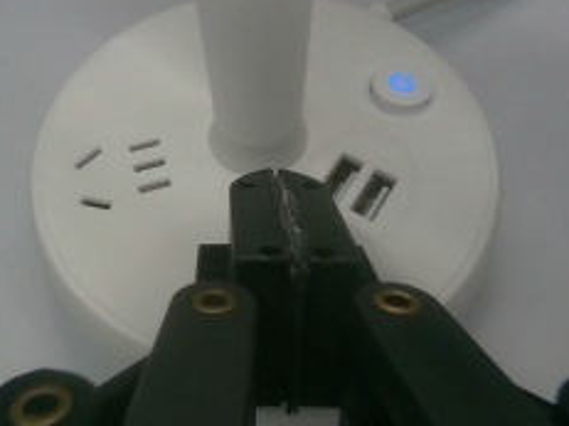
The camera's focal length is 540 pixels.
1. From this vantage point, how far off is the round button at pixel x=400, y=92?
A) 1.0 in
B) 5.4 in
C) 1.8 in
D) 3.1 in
B) 5.4 in
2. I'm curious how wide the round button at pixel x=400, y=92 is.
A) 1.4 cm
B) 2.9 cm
A) 1.4 cm
